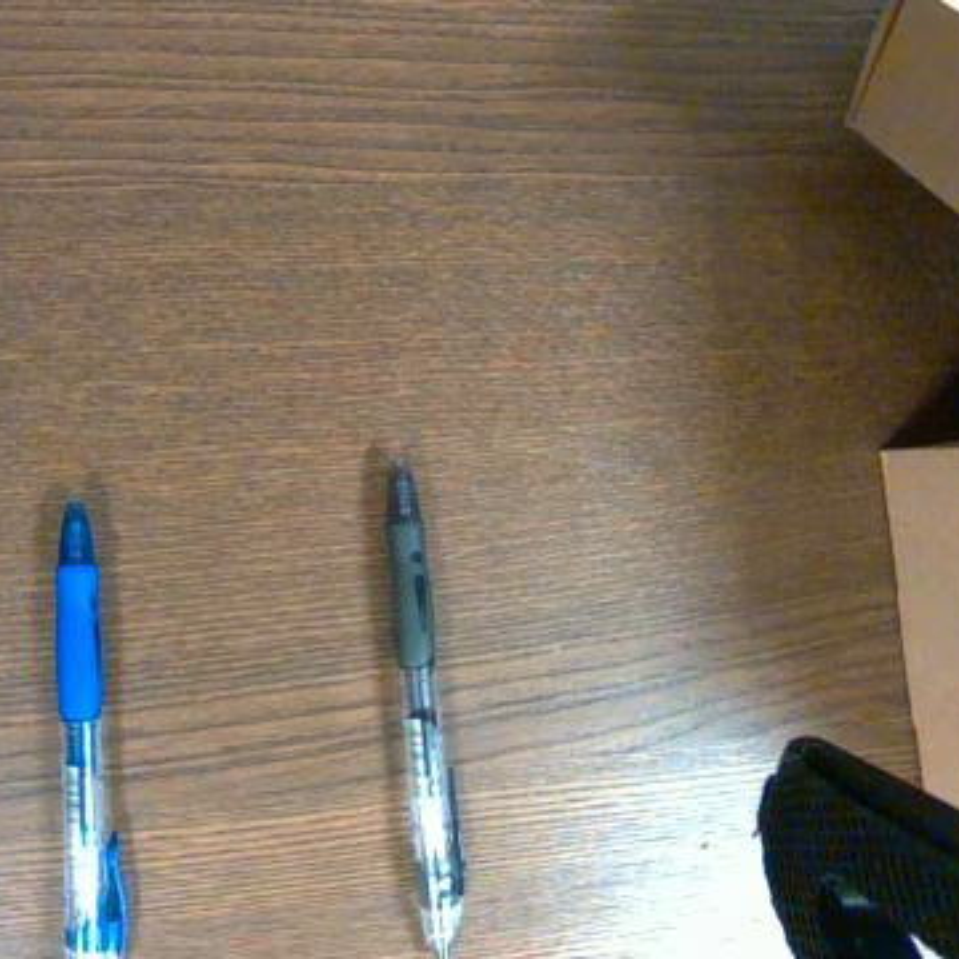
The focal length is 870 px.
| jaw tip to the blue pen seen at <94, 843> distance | 0.17 meters |
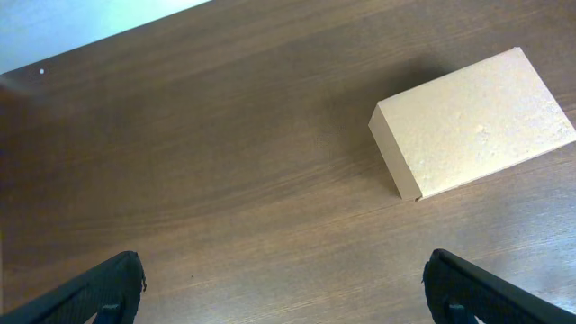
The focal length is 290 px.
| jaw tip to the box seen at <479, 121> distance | 0.37 meters |
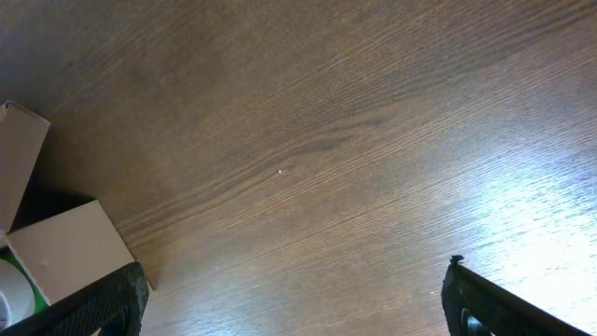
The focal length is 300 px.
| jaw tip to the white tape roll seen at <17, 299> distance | 0.40 meters |
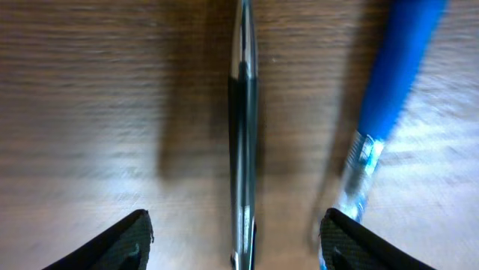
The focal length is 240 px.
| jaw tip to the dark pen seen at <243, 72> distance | 0.06 meters |
